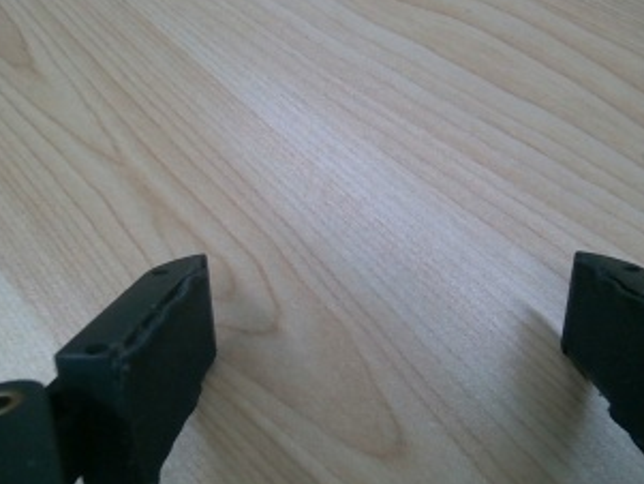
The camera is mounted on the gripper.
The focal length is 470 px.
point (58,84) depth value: 146 mm
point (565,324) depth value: 99 mm
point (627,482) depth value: 86 mm
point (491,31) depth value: 151 mm
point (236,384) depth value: 100 mm
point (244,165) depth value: 128 mm
